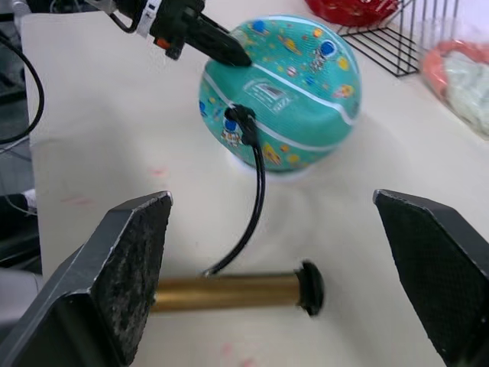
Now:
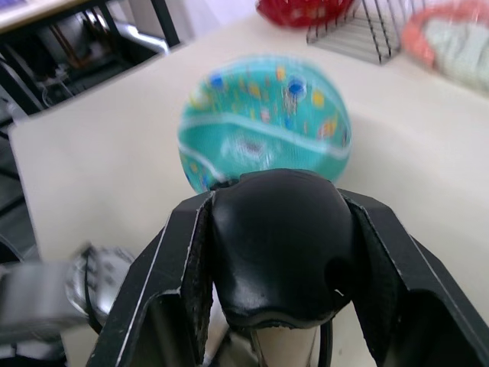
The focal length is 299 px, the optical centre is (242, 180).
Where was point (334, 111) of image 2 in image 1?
[354, 79]
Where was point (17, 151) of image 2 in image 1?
[26, 38]
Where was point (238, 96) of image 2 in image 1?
[273, 44]
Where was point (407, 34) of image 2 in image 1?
[430, 56]
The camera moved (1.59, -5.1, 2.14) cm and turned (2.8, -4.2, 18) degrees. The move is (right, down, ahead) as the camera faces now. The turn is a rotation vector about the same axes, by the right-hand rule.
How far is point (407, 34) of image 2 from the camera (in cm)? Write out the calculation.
Match in image 1: (430, 56)
Lens distortion: small
With the camera's turn undone = (430, 56) rotated by (-2.8, 4.2, -18) degrees = (409, 11)
Shift in y = 11 - 34 = -23 px
Pixels from centre = 11 - 180 = -169 px
Depth = (focal length * move down - pixels from centre * move ahead) / shift = (299 * (-5.1) - (-169) * 2.14) / (-23) = (-1524.9 - (-361.66)) / (-23) = -1163.24 / (-23) = 50.6 cm
